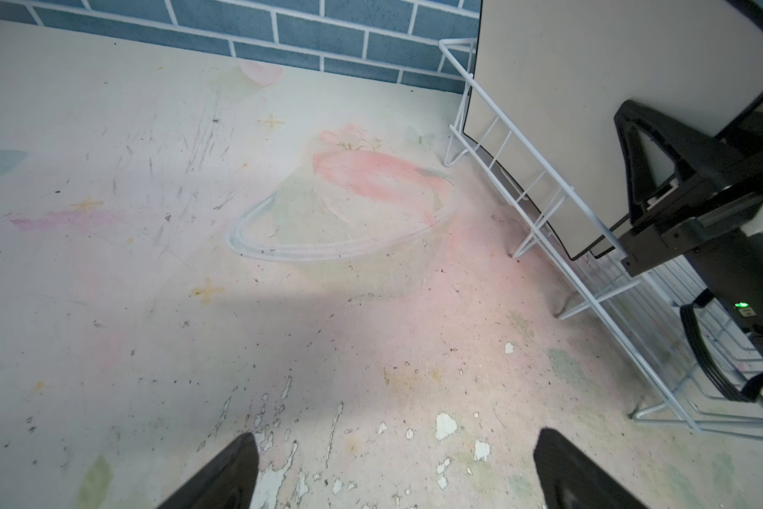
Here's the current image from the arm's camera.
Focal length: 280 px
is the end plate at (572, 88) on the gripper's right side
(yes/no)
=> yes
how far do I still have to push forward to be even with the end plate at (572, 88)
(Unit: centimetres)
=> Roughly 20.5 centimetres ahead of the tips.
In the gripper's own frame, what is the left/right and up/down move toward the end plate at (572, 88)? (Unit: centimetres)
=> It's 14.5 centimetres to the right and 11.2 centimetres up in the gripper's frame.
